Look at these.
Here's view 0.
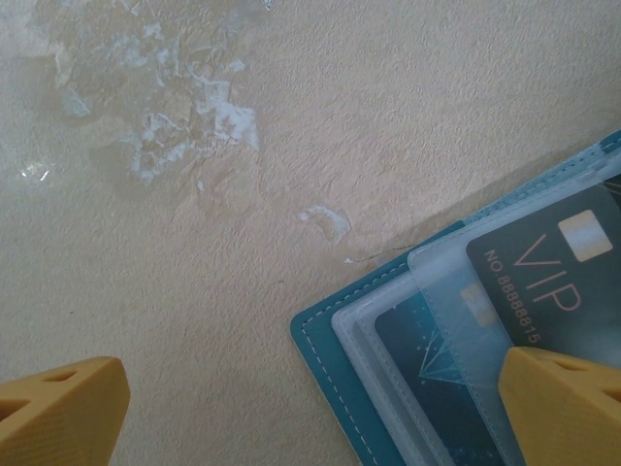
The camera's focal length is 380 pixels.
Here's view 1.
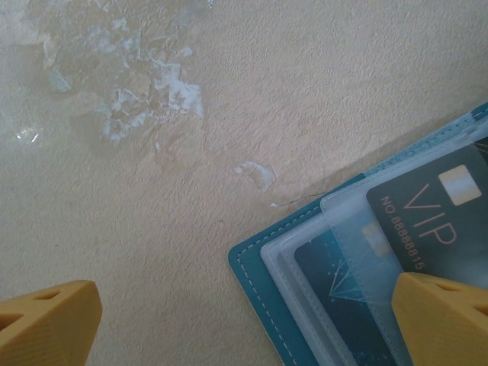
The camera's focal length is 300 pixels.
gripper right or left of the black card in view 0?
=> Left.
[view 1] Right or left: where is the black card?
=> Right.
